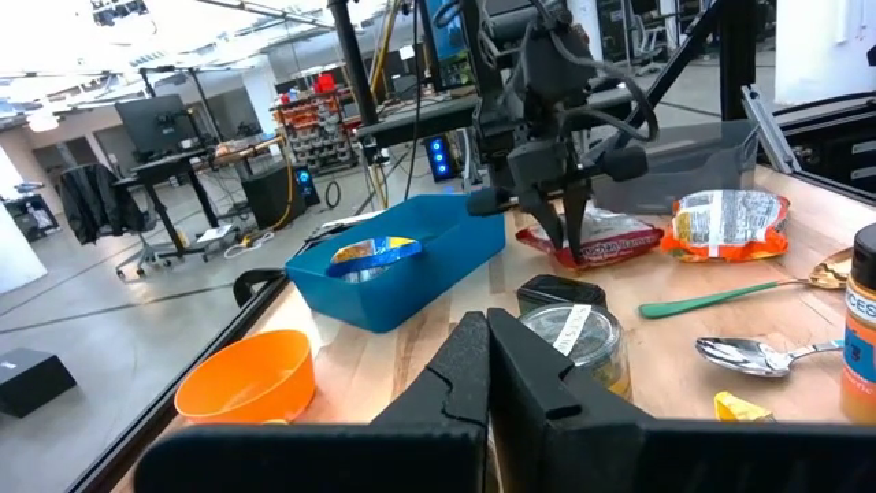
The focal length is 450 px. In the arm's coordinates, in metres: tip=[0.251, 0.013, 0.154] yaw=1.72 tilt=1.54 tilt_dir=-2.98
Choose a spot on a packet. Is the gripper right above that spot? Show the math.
Packet: at (601, 245)
Going straight down, the gripper lands: below the picture
Offset right in the picture ≈ 0.125 m
Offset up in the picture ≈ 0.354 m
Picture right, in the arm's axes = (cos(yaw), sin(yaw)) = (cos(1.72), sin(1.72)) = (-0.149, 0.989)
Picture up, in the arm's axes = (-sin(yaw), cos(yaw)) = (-0.989, -0.149)
Move = offset right * picture right + offset up * picture up = 0.125 * (-0.149, 0.989) + 0.354 * (-0.989, -0.149) = (-0.369, 0.071) m
New position = tip + move = (0.251, 0.013) + (-0.369, 0.071) = (-0.118, 0.084) m
Distance to move = sqrt((-0.369)^2 + 0.071^2) = 0.376 m
Lined up (within 0.02 m)? 0.376 >= 0.02, so no
